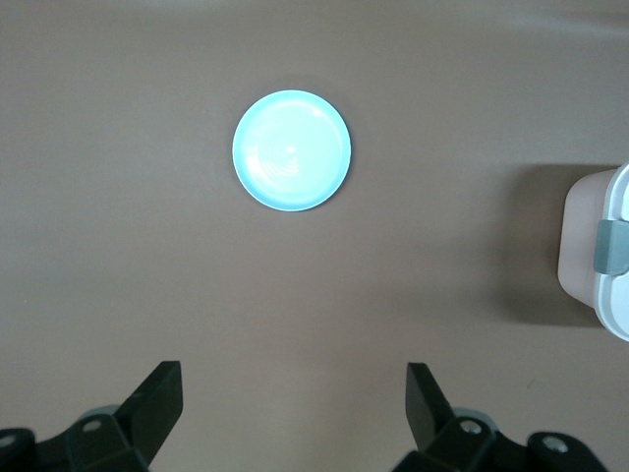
Depth check: is the light blue plate located at 292,150 in front of the white box located at 600,251 from the camera's point of view?
A) No B) Yes
Answer:
A) No
Depth comparison between the spot at pixel 614,124 and the spot at pixel 469,444: which is farther?
A) the spot at pixel 469,444 B) the spot at pixel 614,124
Answer:
B) the spot at pixel 614,124
What's the depth to the spot at pixel 577,171?
A) 59 centimetres B) 15 centimetres C) 118 centimetres D) 29 centimetres
Answer:
A) 59 centimetres
Estimate depth: the spot at pixel 420,293.
A) 39 centimetres B) 62 centimetres C) 100 centimetres
Answer:
B) 62 centimetres
Work out how far the light blue plate located at 292,150 is from the white box located at 600,251.
A) 21 centimetres B) 44 centimetres
Answer:
B) 44 centimetres
How far away does the spot at pixel 249,202 sit from the point where this was shot?
A) 62 centimetres B) 126 centimetres
Answer:
A) 62 centimetres
How far does the spot at pixel 149,177 lie from the point of view of this shot?
A) 101 centimetres B) 63 centimetres
Answer:
B) 63 centimetres
